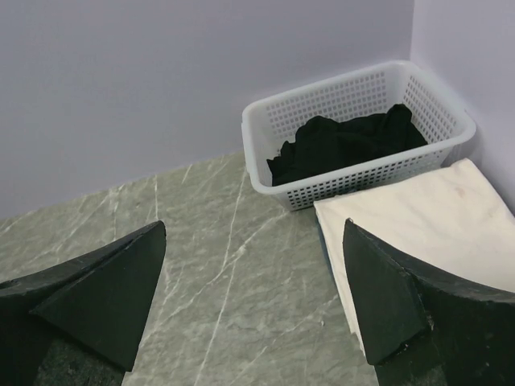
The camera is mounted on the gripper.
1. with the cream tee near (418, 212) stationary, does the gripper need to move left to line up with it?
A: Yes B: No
B: No
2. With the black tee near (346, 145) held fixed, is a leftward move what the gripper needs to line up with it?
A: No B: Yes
A: No
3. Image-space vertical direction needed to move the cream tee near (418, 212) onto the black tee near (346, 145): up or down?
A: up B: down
A: up
